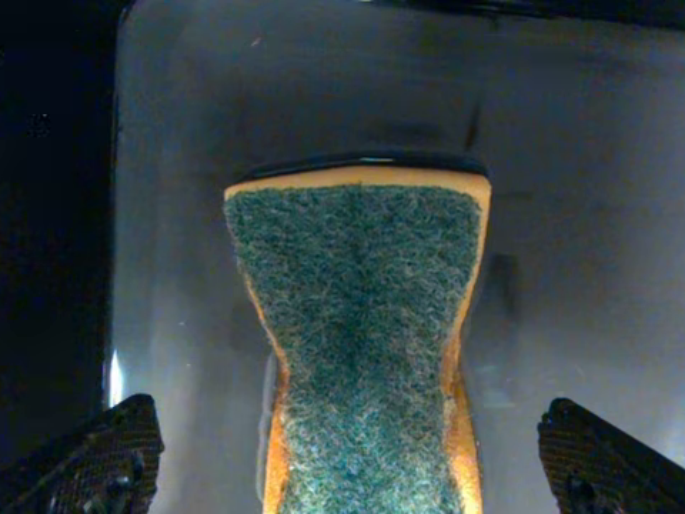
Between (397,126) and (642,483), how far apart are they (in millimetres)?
86

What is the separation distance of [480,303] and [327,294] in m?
0.043

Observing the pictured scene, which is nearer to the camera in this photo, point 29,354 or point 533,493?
point 29,354

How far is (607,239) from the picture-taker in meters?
0.114

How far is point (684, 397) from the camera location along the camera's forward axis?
0.390ft

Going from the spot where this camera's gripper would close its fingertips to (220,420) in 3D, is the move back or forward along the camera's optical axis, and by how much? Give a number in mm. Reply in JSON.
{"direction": "forward", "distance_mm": 35}

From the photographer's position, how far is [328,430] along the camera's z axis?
102 mm

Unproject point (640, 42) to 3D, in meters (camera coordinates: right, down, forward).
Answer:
(0.069, -0.050, 0.106)

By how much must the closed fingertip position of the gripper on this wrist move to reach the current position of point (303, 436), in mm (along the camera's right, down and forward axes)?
(-9, 6, 8)

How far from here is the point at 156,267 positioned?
0.124 meters

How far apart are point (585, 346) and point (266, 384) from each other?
0.086m

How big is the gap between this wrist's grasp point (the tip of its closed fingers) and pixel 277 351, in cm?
2.2

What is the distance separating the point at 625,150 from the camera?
0.361ft

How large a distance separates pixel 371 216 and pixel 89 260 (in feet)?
0.241

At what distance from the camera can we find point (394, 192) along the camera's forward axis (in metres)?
0.099

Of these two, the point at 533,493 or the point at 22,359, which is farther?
the point at 533,493

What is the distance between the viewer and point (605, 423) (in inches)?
3.08

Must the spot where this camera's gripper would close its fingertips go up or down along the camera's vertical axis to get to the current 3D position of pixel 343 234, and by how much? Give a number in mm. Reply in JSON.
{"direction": "up", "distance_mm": 39}

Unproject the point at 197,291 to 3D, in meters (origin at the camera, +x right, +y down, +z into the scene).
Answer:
(-0.039, 0.009, 0.125)

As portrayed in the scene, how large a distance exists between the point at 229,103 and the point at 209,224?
0.031 m

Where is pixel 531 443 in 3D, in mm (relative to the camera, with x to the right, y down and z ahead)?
(52, 51, 125)

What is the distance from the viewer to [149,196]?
4.77 inches

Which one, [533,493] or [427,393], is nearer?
[427,393]

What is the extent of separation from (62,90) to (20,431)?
7.5 cm

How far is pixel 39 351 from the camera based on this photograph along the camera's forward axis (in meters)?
0.105
